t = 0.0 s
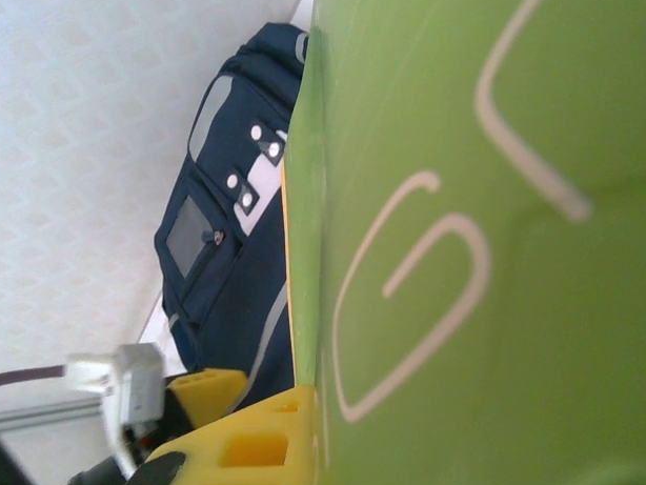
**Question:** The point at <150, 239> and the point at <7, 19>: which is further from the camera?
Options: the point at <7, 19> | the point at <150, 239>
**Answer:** the point at <150, 239>

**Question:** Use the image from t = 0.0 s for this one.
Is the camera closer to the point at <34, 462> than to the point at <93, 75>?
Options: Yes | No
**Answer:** No

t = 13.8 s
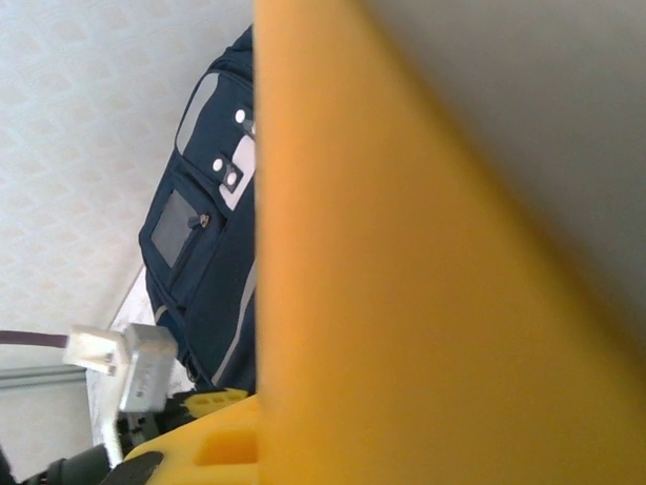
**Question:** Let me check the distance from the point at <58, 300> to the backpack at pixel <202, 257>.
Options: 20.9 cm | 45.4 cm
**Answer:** 45.4 cm

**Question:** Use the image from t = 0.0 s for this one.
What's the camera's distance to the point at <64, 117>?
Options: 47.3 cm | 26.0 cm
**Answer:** 47.3 cm

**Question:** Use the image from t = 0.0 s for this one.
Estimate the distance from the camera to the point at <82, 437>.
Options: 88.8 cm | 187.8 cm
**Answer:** 88.8 cm

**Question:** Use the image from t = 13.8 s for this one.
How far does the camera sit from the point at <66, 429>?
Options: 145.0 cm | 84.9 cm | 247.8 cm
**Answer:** 84.9 cm

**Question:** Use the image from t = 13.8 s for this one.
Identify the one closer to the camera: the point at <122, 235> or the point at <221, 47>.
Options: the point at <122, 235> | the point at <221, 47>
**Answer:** the point at <221, 47>

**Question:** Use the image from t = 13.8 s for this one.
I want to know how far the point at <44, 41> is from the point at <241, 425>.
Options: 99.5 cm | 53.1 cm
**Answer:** 53.1 cm

